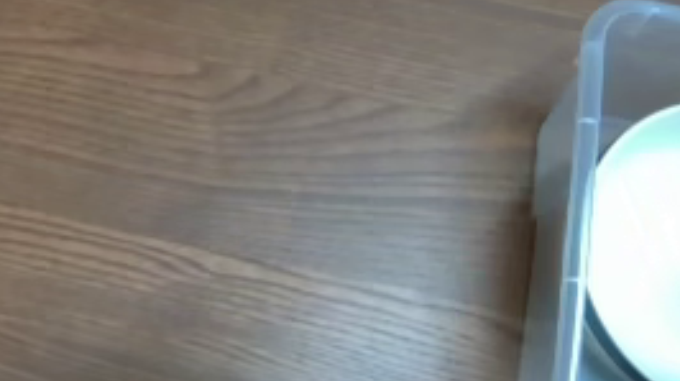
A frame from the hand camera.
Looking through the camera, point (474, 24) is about 22.7 inches away.
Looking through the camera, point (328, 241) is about 20.9 inches away.
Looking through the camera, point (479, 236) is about 21.3 inches away.
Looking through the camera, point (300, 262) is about 20.7 inches away.
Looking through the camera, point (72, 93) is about 21.2 inches away.
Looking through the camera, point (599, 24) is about 17.2 inches away.
